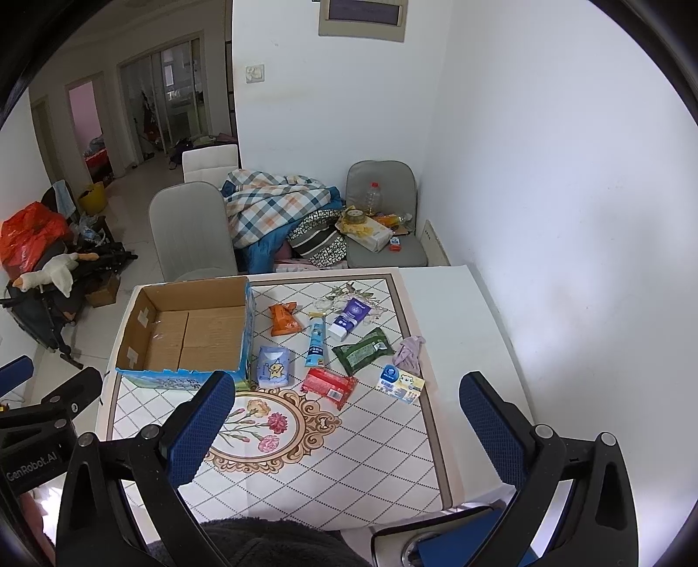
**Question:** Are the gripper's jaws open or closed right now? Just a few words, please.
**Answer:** Open, jaws wide apart

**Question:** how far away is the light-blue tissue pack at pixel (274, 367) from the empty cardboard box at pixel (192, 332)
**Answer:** 10.3 in

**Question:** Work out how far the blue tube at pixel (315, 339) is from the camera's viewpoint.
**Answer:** 25.0 in

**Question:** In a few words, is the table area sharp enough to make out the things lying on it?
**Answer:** Yes, reasonably clear

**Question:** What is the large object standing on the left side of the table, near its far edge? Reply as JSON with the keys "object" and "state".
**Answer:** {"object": "cardboard box", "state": "open and empty"}

